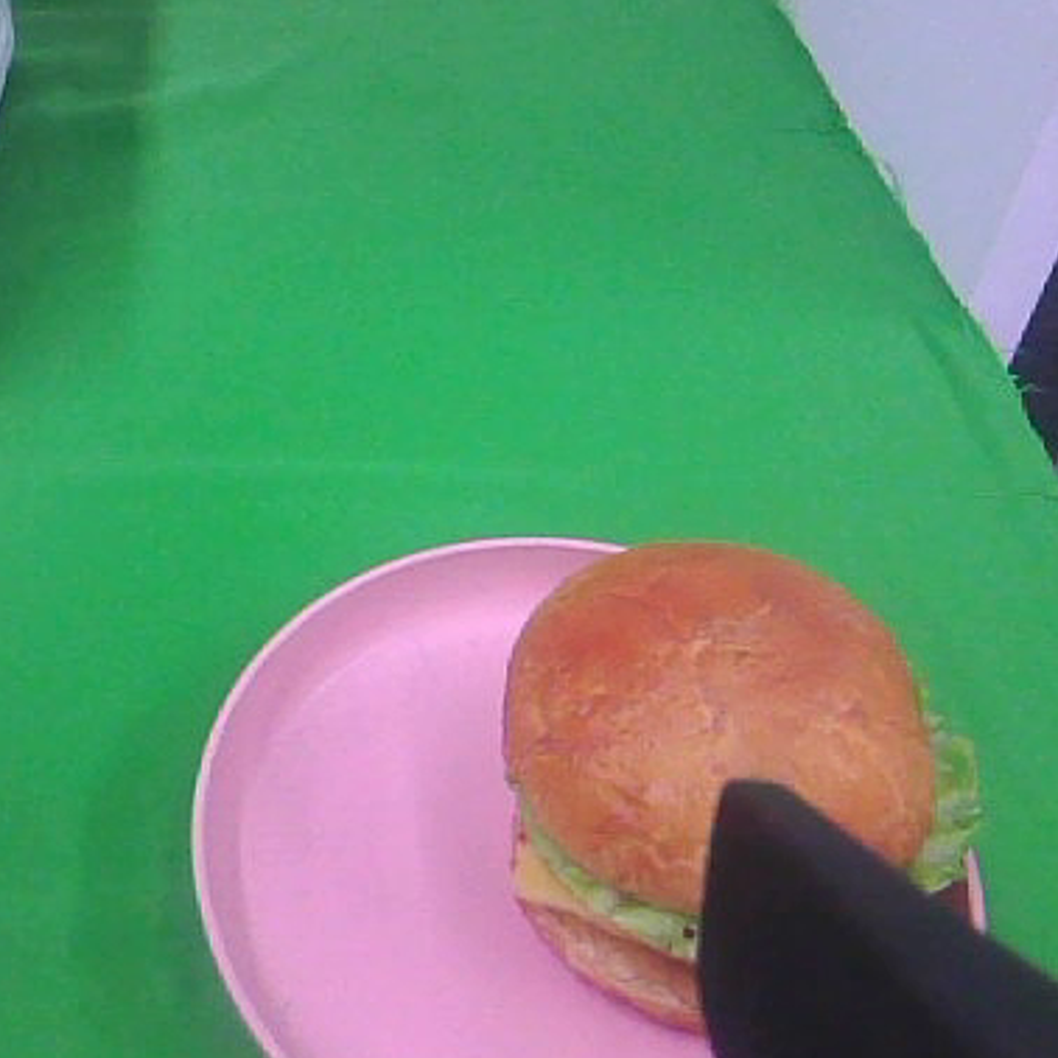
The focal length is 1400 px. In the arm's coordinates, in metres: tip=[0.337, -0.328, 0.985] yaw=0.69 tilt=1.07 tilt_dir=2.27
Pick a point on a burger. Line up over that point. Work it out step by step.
Burger: pixel (703, 737)
Spot straight below the gripper: below the picture
Gap right in the picture ≈ 0.091 m
Gap up in the picture ≈ 0.112 m
Picture right, in the arm's axes = (cos(yaw), sin(yaw)) = (cos(0.69), sin(0.69)) = (0.771, 0.637)
Picture up, in the arm's axes = (-sin(yaw), cos(yaw)) = (-0.637, 0.771)
Move = gap right × picture right + gap up × picture up = 0.091 × (0.771, 0.637) + 0.112 × (-0.637, 0.771) = (-0.001, 0.144) m
Goal = tip + move = (0.337, -0.328) + (-0.001, 0.144) = (0.336, -0.184) m
Length of the move = √((-0.001)² + 0.144²) = 0.144 m
Lined up before the move (within 0.02 m)? 0.144 ≥ 0.02, so no
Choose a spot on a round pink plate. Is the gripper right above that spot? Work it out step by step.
Round pink plate: pixel (340, 922)
Spot straight below the gripper: below the picture
Gap right in the picture ≈ 0.009 m
Gap up in the picture ≈ 0.105 m
Picture right, in the arm's axes = (cos(yaw), sin(yaw)) = (cos(0.69), sin(0.69)) = (0.771, 0.637)
Picture up, in the arm's axes = (-sin(yaw), cos(yaw)) = (-0.637, 0.771)
Move = gap right × picture right + gap up × picture up = 0.009 × (0.771, 0.637) + 0.105 × (-0.637, 0.771) = (-0.060, 0.087) m
Goal = tip + move = (0.337, -0.328) + (-0.060, 0.087) = (0.277, -0.241) m
Length of the move = √((-0.060)² + 0.087²) = 0.106 m
Lined up (within 0.02 m)? 0.106 ≥ 0.02, so no
